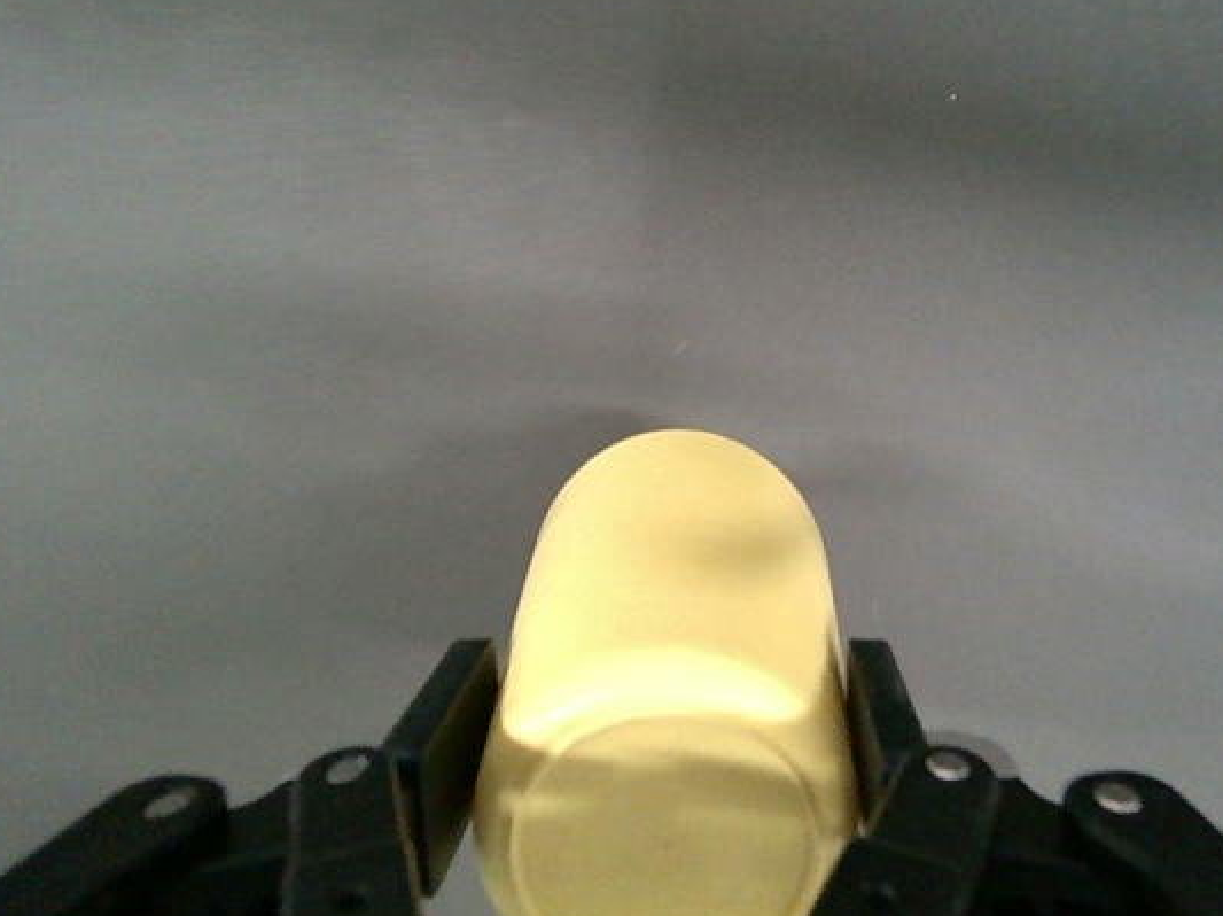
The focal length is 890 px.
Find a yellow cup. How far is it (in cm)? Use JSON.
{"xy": [666, 788], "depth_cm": 12.3}
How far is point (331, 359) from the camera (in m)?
0.284
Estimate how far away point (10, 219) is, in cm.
27.8
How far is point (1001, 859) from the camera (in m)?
0.103
